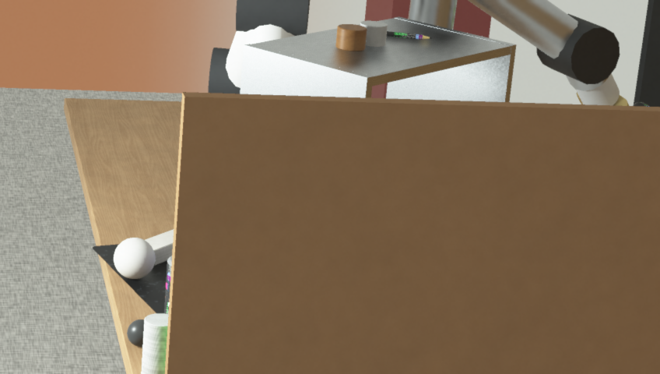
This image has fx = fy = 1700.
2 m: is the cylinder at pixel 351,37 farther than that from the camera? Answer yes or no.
yes
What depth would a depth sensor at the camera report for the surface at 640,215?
2.02 m
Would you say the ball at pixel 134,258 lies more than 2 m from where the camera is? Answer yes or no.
yes
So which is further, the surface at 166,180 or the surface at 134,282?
the surface at 166,180
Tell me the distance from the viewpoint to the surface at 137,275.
2.72 m
